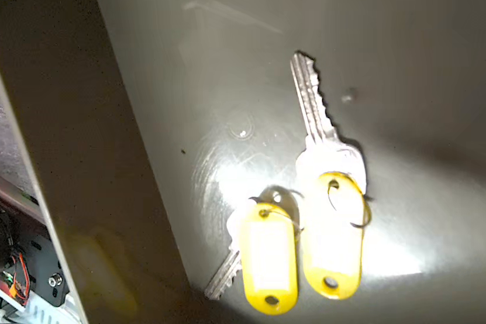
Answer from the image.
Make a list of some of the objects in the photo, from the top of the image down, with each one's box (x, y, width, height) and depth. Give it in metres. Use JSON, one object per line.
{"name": "silver key", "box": [290, 51, 77, 142], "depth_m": 0.146}
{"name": "yellow key tag", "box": [301, 173, 68, 126], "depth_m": 0.148}
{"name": "silver key", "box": [204, 199, 53, 101], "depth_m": 0.171}
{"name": "yellow key tag", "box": [239, 204, 59, 111], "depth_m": 0.159}

